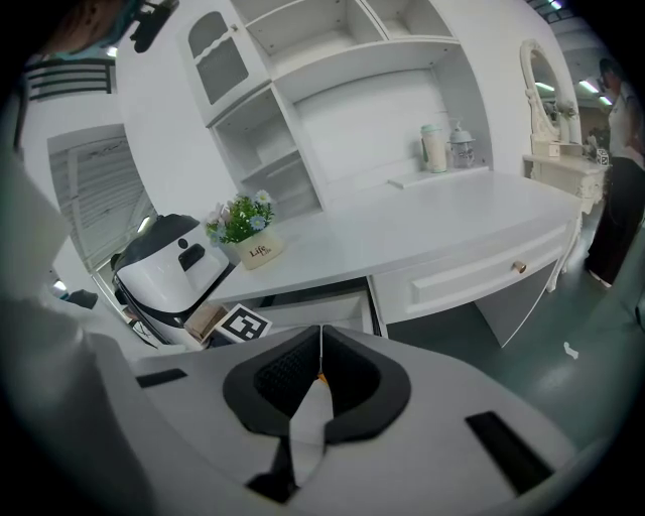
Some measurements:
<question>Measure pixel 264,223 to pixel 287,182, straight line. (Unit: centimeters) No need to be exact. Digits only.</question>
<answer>48</answer>
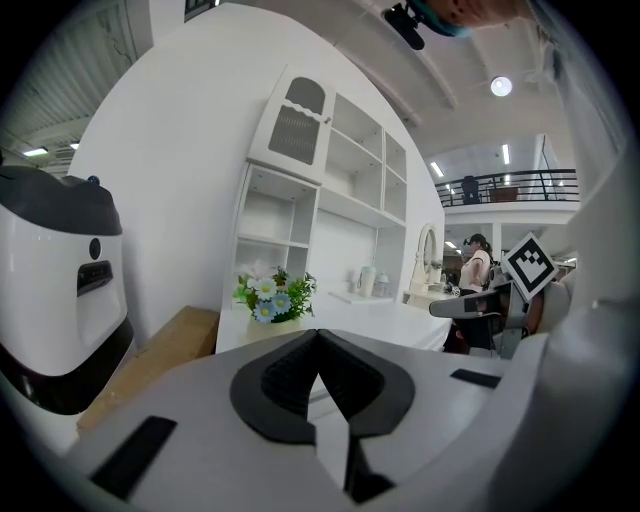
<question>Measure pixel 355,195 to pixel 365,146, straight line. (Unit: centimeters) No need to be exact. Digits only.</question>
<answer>38</answer>
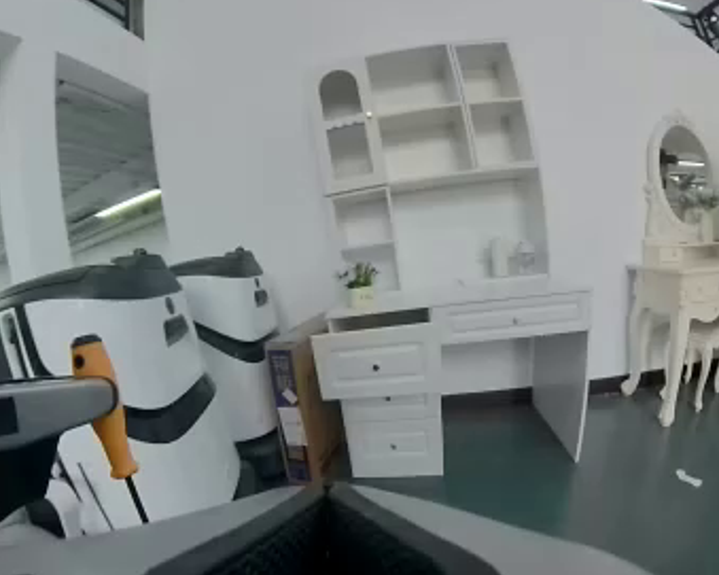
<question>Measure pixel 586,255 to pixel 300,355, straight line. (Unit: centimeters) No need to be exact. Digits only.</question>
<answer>158</answer>
